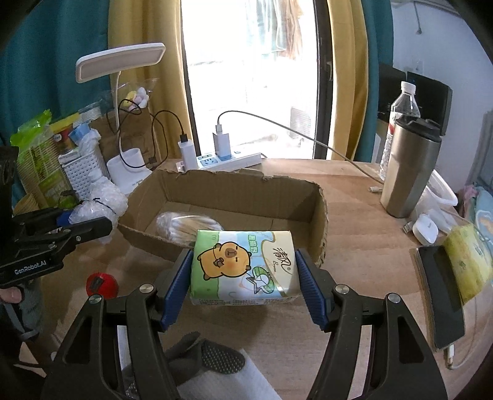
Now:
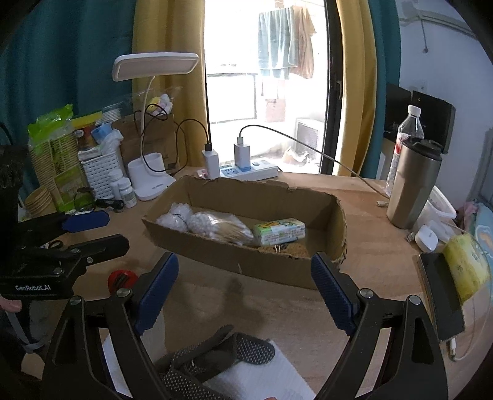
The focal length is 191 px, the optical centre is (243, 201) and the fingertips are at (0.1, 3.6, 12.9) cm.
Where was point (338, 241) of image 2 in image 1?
[319, 234]
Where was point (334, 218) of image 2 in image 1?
[317, 208]
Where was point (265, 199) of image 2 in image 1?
[240, 191]
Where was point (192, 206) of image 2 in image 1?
[168, 201]
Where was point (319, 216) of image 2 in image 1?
[301, 207]
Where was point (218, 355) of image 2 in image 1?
[183, 363]
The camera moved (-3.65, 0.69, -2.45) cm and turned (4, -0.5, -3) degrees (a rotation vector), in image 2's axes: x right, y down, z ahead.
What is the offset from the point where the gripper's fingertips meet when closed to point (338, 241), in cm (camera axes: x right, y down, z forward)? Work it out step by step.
Same point in image 1: (319, 234)
Lens distortion: too large to triangulate
Depth by eye: about 20.9 cm
Right of the camera: about 11.6 cm
Down from the camera: about 4.9 cm
Offset = (right, down, depth) - fingertips = (11.6, 4.9, 20.9) - (0.1, 3.6, 12.9) = (11.5, 1.3, 8.0) cm
Between the fingers? no
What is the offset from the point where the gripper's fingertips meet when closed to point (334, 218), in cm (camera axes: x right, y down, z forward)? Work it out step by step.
Same point in image 1: (317, 208)
Lens distortion: too large to triangulate
Depth by eye: about 25.0 cm
Right of the camera: about 13.0 cm
Down from the camera: about 2.4 cm
Offset = (right, down, depth) - fingertips = (13.0, 2.4, 25.0) - (0.1, 3.6, 12.9) = (12.9, -1.2, 12.1) cm
Between the fingers? no
